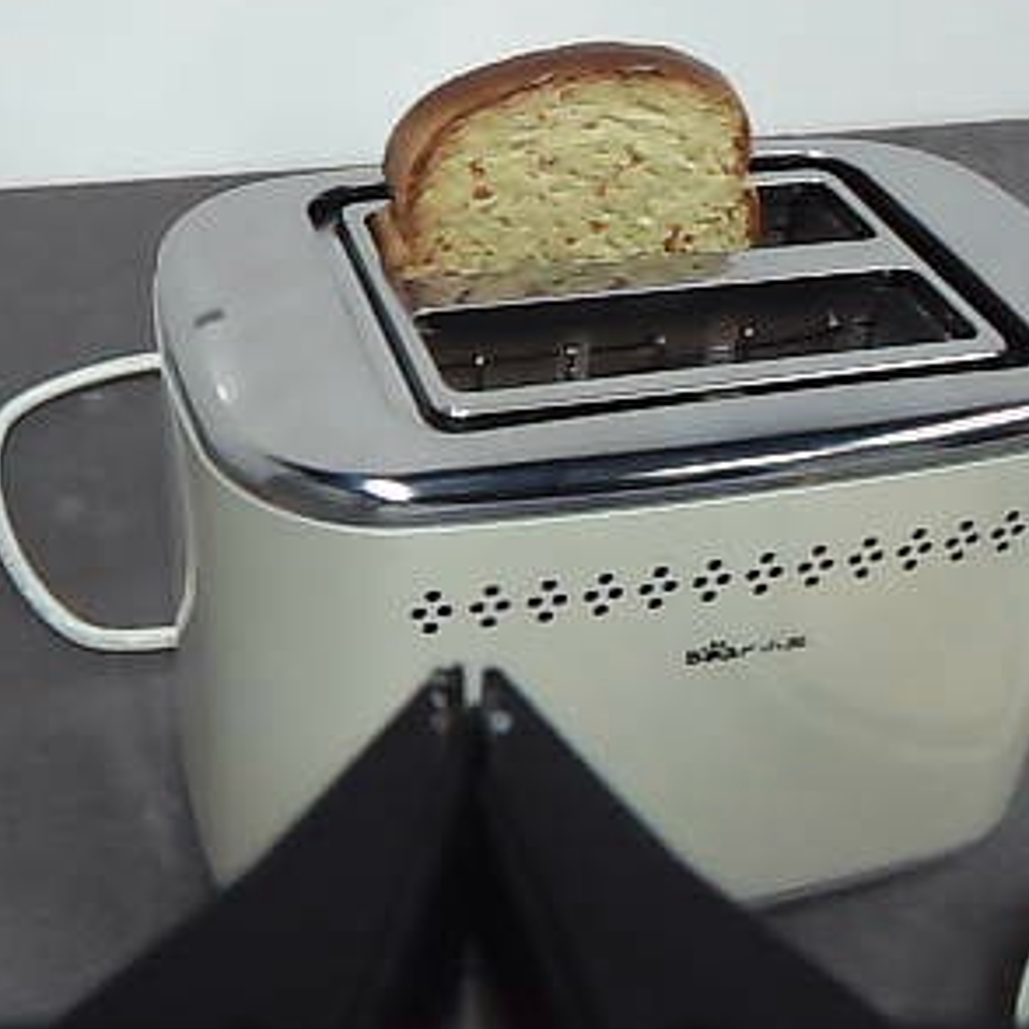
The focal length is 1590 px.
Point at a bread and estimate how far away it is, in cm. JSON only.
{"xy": [586, 152], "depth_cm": 42.3}
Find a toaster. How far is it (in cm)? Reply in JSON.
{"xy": [764, 505], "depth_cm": 36.1}
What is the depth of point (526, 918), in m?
0.09
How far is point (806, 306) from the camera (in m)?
0.42
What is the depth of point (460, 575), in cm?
35.2
